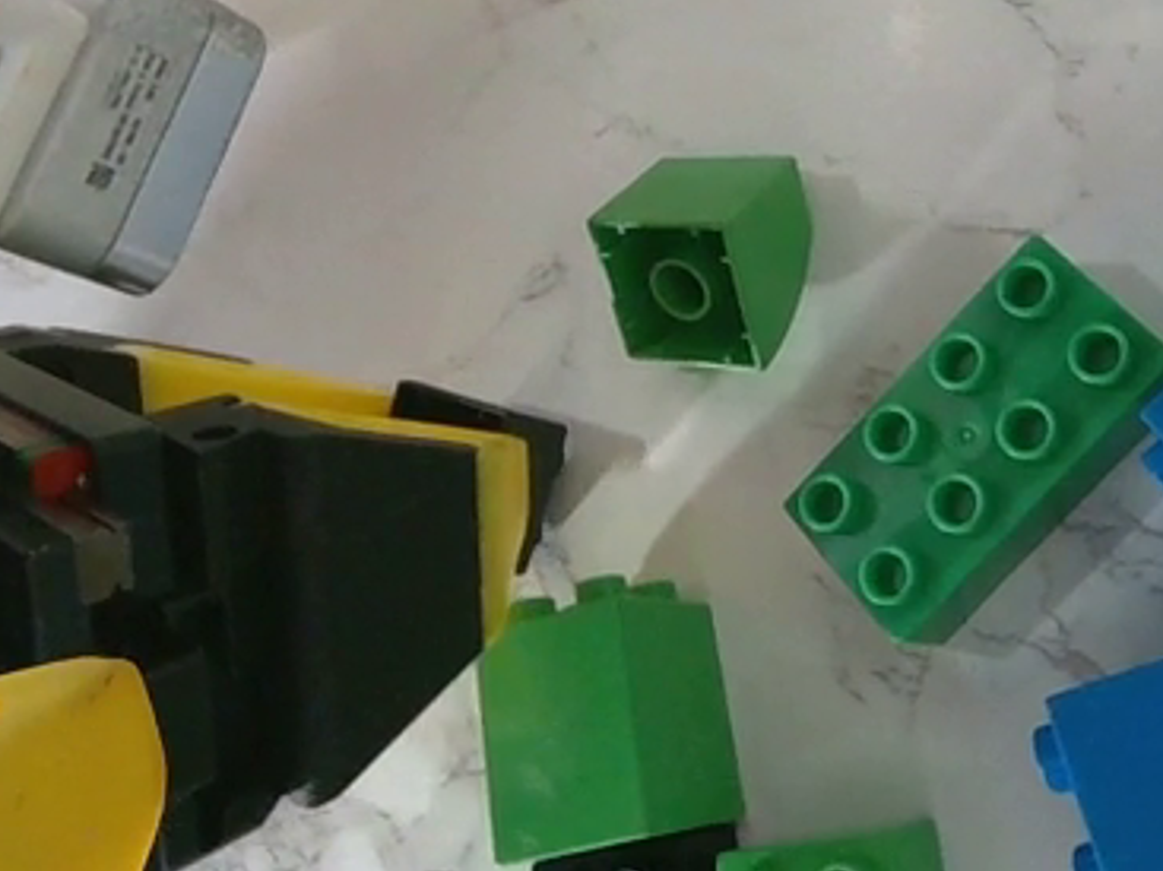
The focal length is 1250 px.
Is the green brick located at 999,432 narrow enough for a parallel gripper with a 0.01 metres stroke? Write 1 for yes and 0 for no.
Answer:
0
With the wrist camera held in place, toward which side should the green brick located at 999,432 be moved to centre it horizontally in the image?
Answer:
left
